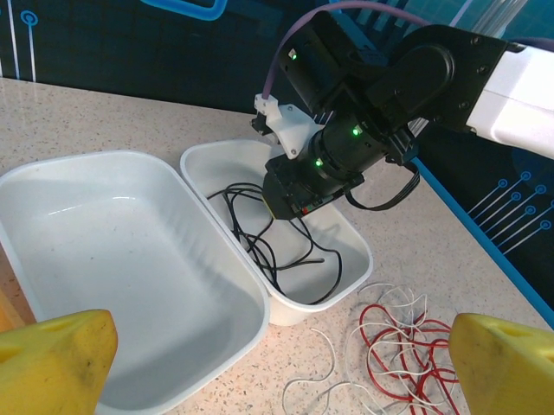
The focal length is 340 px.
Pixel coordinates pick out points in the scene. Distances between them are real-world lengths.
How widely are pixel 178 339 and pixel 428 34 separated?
1.034 ft

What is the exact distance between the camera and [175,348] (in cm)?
30.1

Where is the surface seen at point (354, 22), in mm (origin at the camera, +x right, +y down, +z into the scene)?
(138, -331, 597)

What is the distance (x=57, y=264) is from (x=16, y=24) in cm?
32.9

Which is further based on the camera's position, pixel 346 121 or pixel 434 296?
pixel 434 296

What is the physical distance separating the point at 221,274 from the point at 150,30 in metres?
0.375

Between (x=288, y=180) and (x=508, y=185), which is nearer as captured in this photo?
(x=288, y=180)

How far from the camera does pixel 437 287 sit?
51.3 centimetres

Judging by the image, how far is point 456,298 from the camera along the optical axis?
0.514 meters

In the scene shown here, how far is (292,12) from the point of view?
54.2 centimetres

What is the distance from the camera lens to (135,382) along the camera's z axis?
27.1 cm

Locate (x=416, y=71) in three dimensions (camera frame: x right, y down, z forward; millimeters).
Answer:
(94, -91, 225)

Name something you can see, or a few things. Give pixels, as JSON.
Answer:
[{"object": "black cable", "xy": [267, 246]}]

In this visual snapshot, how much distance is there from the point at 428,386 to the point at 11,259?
42.4 cm

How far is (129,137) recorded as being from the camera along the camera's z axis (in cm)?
47.1

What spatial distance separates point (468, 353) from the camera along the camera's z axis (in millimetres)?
85

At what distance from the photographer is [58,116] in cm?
44.4
